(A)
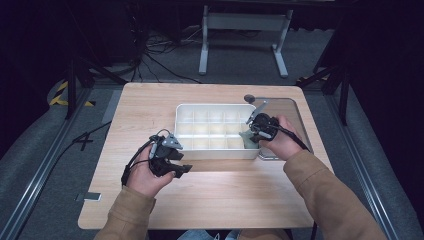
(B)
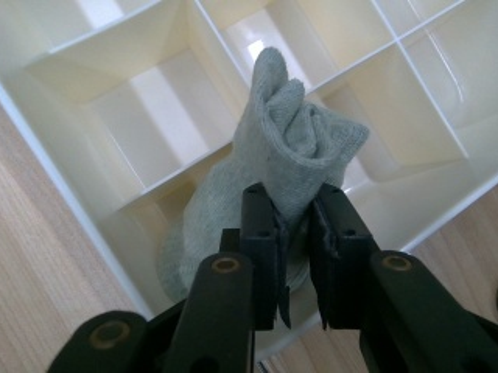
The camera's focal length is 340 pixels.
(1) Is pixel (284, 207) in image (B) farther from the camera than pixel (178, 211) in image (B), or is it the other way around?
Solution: pixel (178, 211) in image (B)
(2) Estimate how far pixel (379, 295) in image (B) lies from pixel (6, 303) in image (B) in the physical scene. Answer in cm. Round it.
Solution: 17 cm
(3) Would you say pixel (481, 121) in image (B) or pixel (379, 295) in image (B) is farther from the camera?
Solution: pixel (481, 121) in image (B)
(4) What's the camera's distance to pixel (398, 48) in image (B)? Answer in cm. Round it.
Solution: 14 cm
